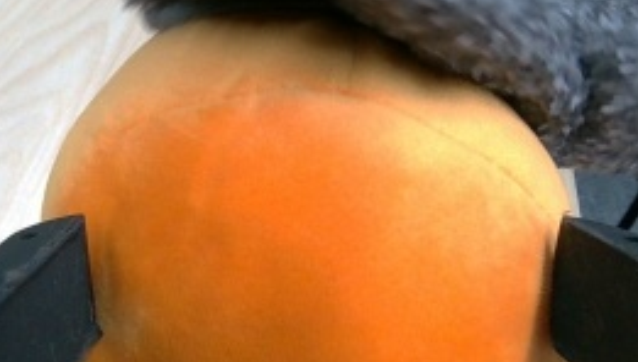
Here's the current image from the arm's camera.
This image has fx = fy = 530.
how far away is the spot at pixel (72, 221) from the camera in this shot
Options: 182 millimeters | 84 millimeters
84 millimeters
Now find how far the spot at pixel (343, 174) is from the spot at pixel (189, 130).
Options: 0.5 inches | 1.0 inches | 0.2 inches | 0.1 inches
1.0 inches
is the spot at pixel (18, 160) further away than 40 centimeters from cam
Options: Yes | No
No
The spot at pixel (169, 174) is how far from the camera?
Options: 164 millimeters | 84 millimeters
84 millimeters
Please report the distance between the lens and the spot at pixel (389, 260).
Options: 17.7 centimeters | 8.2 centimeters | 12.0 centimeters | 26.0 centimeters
8.2 centimeters
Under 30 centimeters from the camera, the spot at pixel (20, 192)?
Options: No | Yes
Yes
